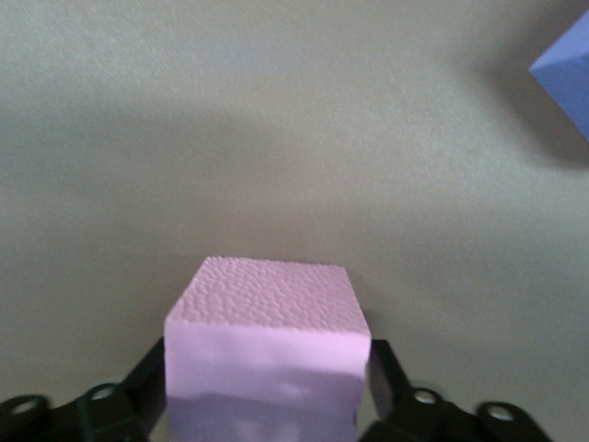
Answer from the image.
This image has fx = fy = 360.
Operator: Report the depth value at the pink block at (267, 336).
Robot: ~10.0 cm.
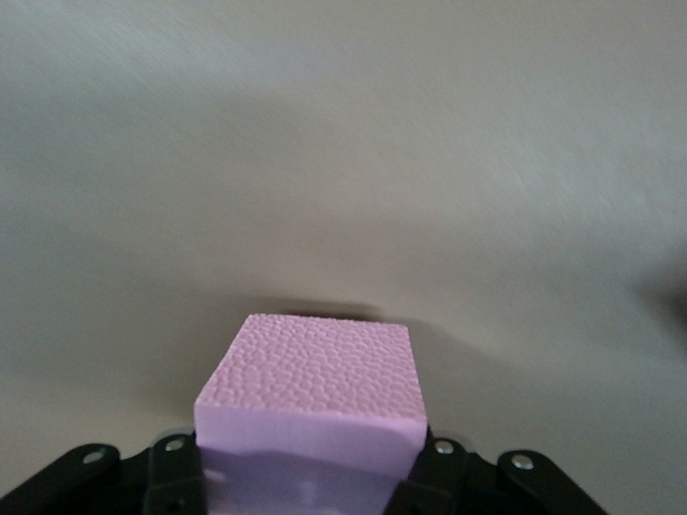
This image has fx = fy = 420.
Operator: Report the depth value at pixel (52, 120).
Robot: ~15.9 cm.
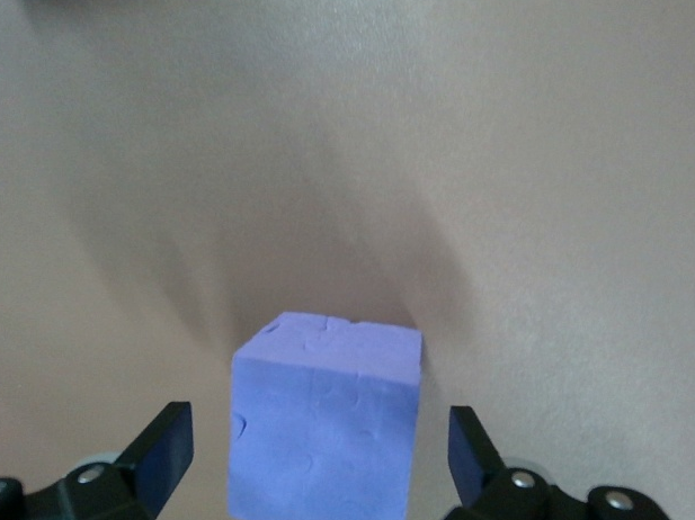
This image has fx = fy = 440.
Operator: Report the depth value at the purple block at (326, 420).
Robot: ~13.4 cm.
